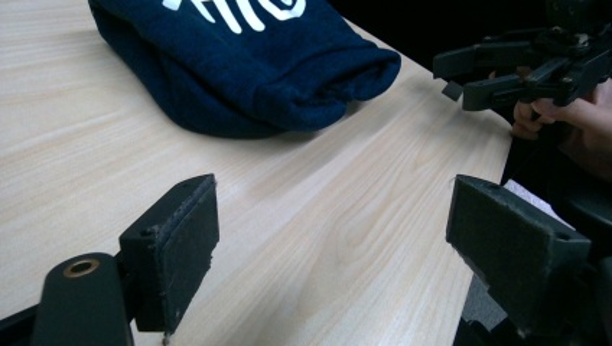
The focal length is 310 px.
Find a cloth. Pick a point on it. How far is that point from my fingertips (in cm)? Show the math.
Where the fingertips would meet: at (332, 193), depth ≈ 11.4 cm
Cloth: at (253, 68), depth ≈ 19.9 cm
Forward = object depth - fingertip depth = 19.9 - 11.4 = 8.5 cm
Right of the fingertips ≈ -4.3 cm
Down from the fingertips ≈ -7.4 cm
Total distance = sqrt(forward^2 + right^2 + down^2) = sqrt(8.5^2 + (-4.3)^2 + (-7.4)^2) = 12.1 cm
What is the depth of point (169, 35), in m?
0.18
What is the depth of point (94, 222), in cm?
14.2
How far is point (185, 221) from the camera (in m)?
0.07
